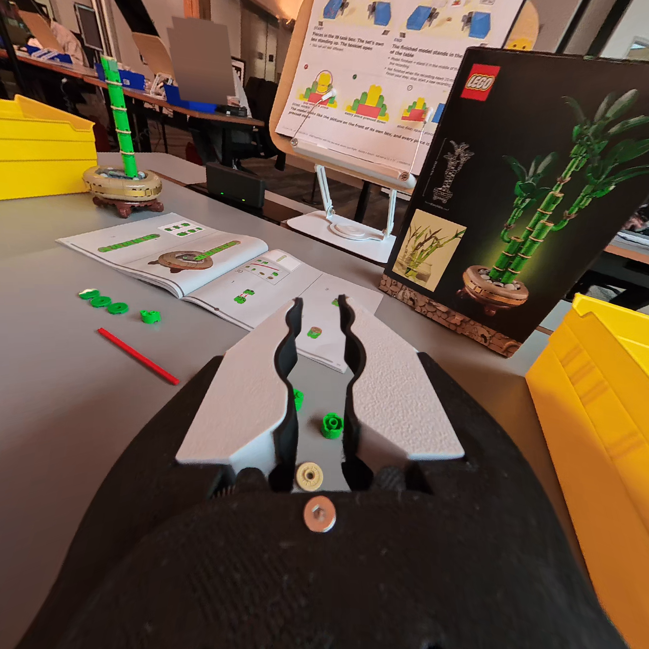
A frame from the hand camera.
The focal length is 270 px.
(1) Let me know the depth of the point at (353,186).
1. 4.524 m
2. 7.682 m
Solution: 1
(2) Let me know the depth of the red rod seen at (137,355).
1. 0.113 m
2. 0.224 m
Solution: 2
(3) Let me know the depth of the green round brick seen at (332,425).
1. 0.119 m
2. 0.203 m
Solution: 2
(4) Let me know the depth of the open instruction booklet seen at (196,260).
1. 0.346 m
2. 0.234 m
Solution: 1
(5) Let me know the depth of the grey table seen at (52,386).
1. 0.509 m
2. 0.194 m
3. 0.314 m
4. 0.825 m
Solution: 2
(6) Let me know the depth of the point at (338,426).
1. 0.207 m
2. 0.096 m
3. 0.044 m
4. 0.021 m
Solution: 1
